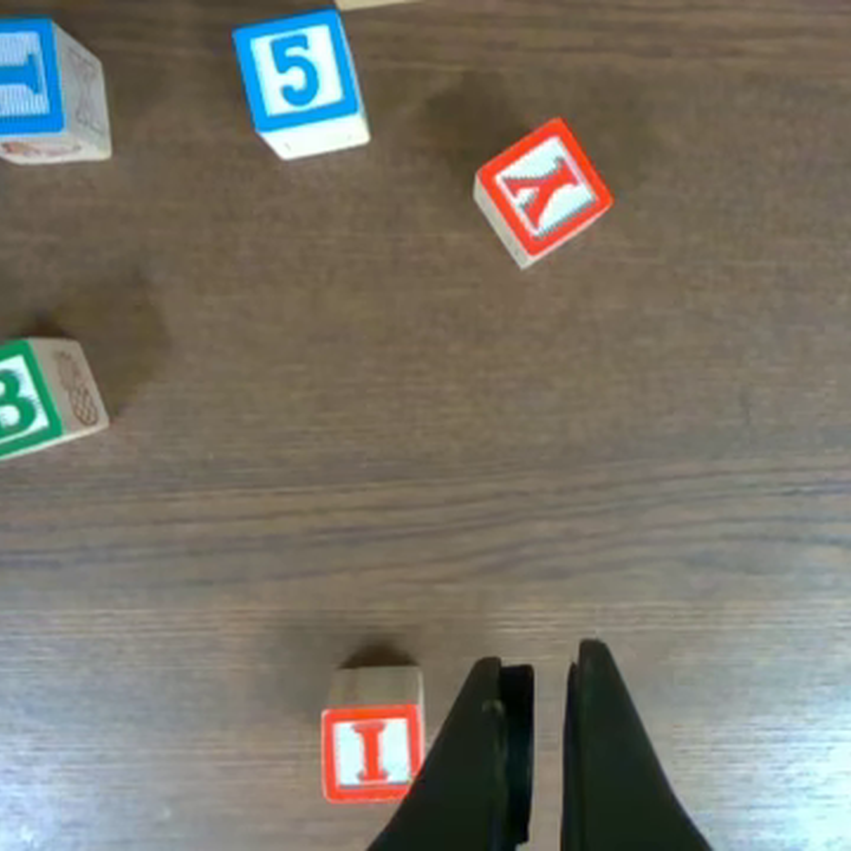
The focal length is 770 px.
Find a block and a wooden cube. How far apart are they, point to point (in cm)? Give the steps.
Block: at (24, 79), depth ≈ 20.9 cm
Wooden cube: at (374, 705), depth ≈ 23.6 cm
Offset in the image plane ≈ 20.3 cm
Depth offset = 23.6 - 20.9 = 2.7 cm
Distance = √(offset in the image plane² + depth offset²) = √(20.3² + 2.7²) = 20.5 cm
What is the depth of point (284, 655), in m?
0.261
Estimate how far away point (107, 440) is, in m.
0.249
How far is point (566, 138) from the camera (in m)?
0.223
